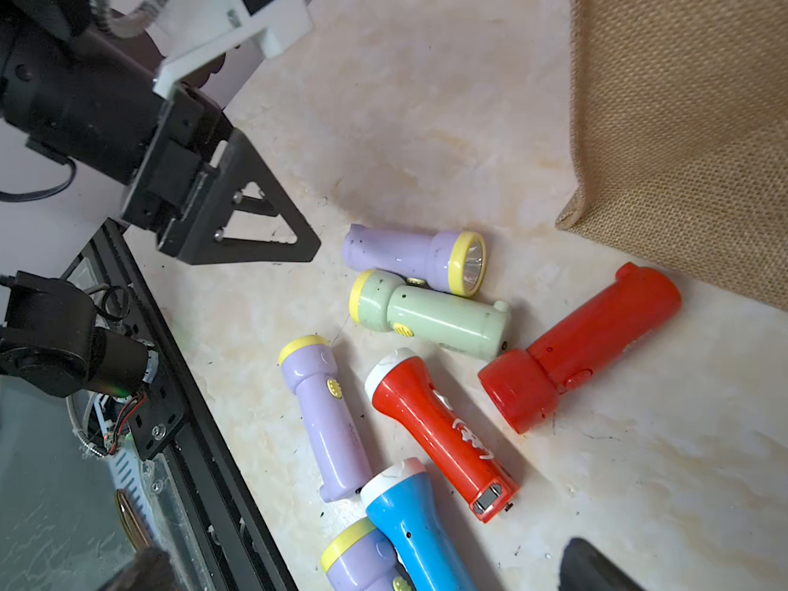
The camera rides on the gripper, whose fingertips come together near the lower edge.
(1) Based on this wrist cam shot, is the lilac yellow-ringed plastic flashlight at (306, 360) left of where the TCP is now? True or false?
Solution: true
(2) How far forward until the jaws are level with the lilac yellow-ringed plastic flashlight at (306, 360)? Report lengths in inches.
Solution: 8.6 in ahead.
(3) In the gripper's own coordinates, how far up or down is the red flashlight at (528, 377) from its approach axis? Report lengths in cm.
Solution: The TCP, moving up or down in the end effector's frame to center on the red flashlight at (528, 377), needs to go 3.9 cm down.
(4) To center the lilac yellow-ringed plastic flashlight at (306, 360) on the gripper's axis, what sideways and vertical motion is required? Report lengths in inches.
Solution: In the end effector's frame, pointing the fingers straight at the lilac yellow-ringed plastic flashlight at (306, 360) calls for a shift of 1.9 in left and 2.7 in down.
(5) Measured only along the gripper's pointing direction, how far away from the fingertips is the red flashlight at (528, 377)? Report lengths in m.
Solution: Estimated 0.147 m.
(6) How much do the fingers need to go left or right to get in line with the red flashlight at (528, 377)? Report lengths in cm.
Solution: Roughly 9.8 cm right for the red flashlight at (528, 377).
